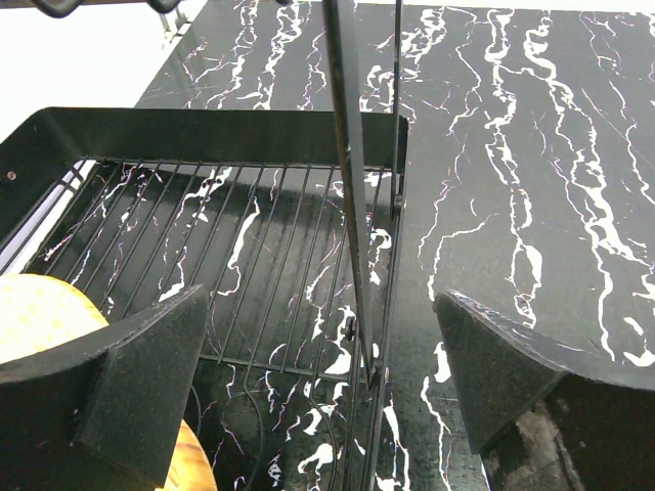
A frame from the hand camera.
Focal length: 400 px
The distance between the camera and pixel [438, 147] comes out to 12.7 inches.
Pixel [501, 367] is at a depth of 3.9 inches.
From where the picture was taken, pixel [463, 117] is about 13.5 inches away.
For pixel [505, 198] versus pixel [553, 90], closer to the camera is pixel [505, 198].
The z-distance from the camera to pixel [616, 181] is 11.6 inches.
